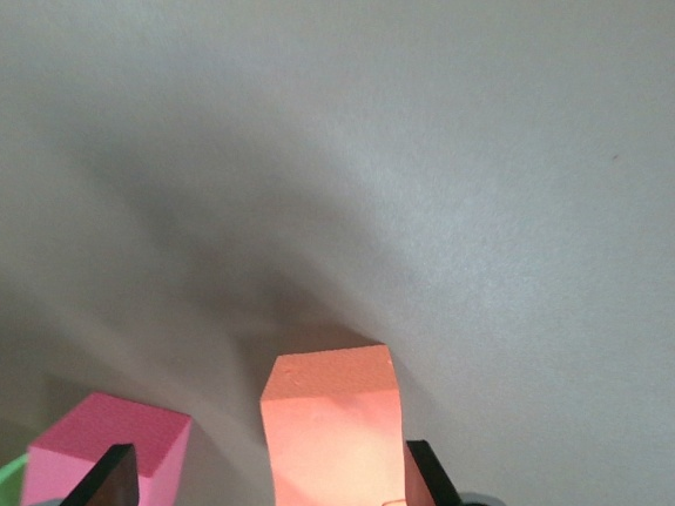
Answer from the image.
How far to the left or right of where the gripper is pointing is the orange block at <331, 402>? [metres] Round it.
0.02 metres to the right
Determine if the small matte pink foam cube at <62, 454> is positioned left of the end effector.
yes
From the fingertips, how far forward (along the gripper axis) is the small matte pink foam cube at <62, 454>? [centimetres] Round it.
around 4 centimetres
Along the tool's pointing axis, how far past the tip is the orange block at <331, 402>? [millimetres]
around 26 millimetres
